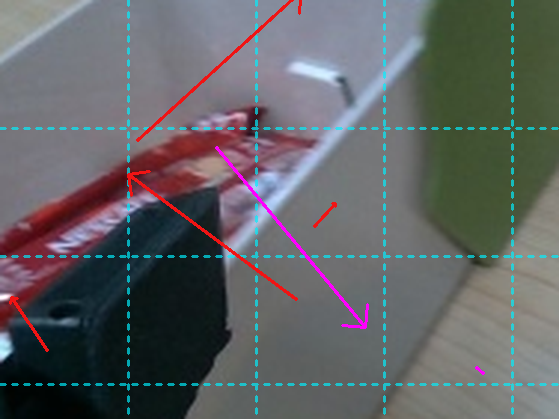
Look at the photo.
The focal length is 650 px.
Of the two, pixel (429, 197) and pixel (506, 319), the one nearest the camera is pixel (429, 197).
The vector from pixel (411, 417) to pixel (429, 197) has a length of 8.0 cm.
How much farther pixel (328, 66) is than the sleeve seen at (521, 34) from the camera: 3.1 cm.
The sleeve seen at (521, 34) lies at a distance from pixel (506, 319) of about 10.3 cm.
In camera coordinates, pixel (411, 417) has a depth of 21.8 cm.
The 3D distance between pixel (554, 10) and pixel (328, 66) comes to 8.2 cm.
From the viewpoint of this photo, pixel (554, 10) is 21.2 cm away.
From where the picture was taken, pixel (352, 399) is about 20.5 cm away.
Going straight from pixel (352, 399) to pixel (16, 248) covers 11.9 cm.
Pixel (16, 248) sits 23.0 cm from the camera.
